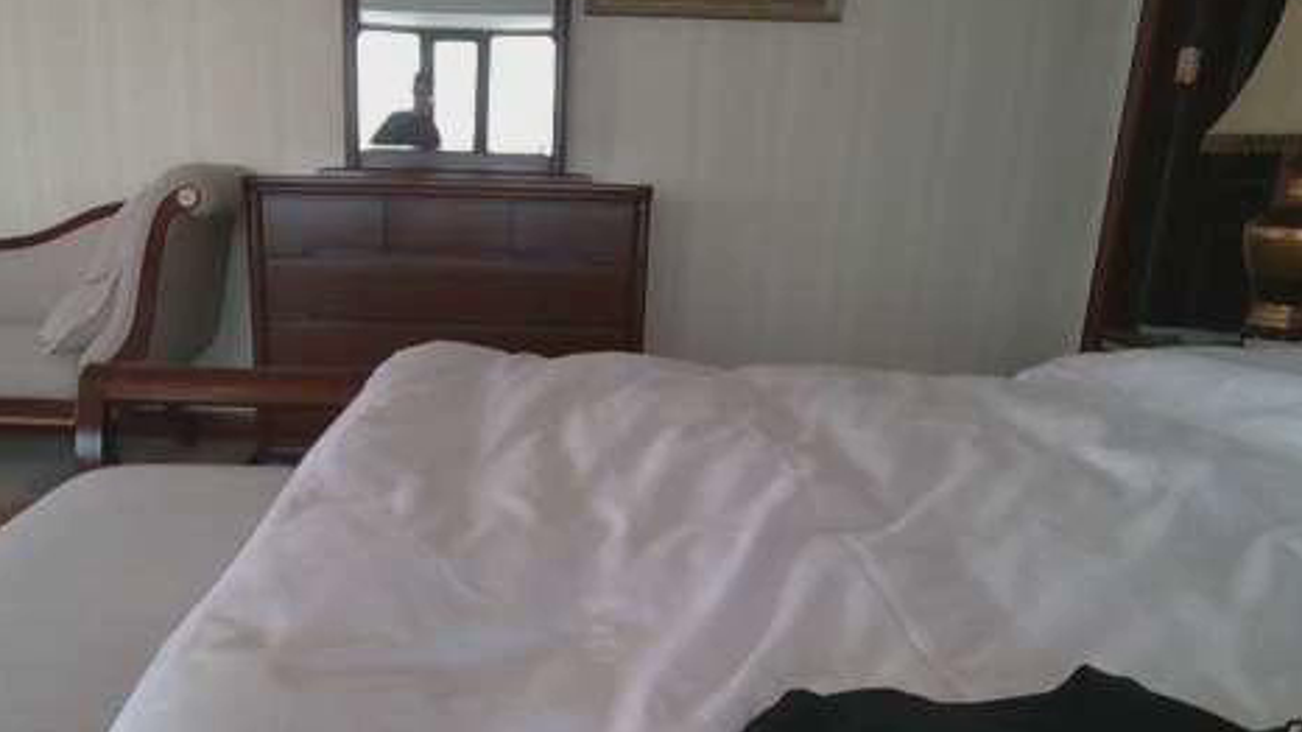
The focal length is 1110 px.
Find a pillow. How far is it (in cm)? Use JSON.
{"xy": [74, 319], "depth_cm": 303.0}
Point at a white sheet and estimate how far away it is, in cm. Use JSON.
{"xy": [535, 582], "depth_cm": 79.7}
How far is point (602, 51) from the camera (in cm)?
343.3
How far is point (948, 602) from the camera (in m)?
0.78
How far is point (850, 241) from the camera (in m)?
3.62
